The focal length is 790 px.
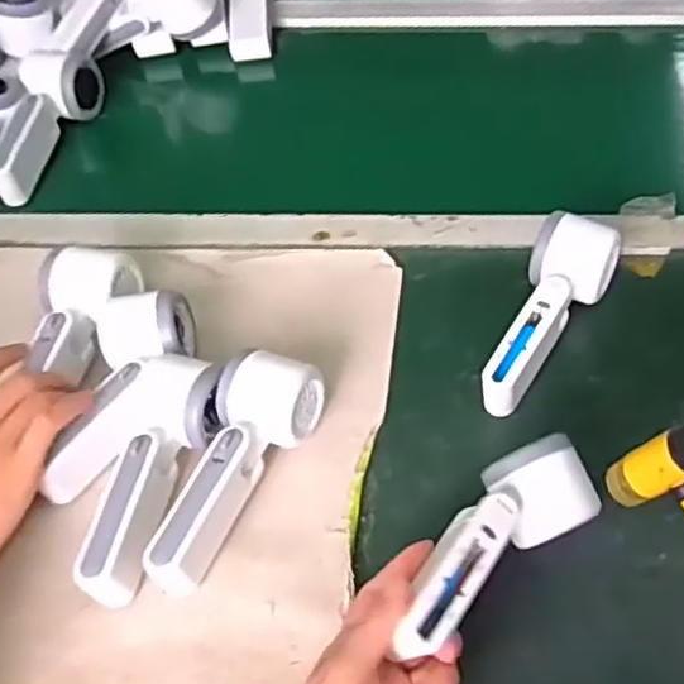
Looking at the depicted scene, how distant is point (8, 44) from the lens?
0.870m

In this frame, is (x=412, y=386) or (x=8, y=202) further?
(x=8, y=202)

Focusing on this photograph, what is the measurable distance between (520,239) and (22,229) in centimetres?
43.4

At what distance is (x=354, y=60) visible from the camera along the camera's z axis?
3.183 ft

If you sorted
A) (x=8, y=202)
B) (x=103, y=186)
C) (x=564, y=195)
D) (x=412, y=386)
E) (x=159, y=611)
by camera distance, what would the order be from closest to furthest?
1. (x=159, y=611)
2. (x=412, y=386)
3. (x=8, y=202)
4. (x=103, y=186)
5. (x=564, y=195)

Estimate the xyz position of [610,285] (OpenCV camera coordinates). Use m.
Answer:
(0.208, -0.043, 0.597)

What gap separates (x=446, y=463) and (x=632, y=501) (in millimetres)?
176

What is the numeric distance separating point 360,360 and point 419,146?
1.746 feet

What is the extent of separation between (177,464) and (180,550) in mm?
91

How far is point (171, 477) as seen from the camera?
0.540 meters

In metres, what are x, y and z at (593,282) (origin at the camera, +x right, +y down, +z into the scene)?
(0.187, -0.043, 0.573)

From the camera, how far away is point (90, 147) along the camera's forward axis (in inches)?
34.28

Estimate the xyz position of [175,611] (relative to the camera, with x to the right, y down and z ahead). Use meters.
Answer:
(-0.100, 0.165, 0.488)

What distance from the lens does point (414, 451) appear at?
1.775 ft

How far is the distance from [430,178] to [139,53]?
373mm

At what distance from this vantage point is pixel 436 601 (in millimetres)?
384

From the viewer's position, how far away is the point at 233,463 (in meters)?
0.506

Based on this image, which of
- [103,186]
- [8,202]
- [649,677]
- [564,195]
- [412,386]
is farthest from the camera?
[564,195]

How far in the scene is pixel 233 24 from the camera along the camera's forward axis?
895 millimetres

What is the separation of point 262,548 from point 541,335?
23.6 centimetres

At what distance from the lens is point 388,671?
40.3cm

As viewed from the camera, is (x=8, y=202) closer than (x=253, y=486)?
No
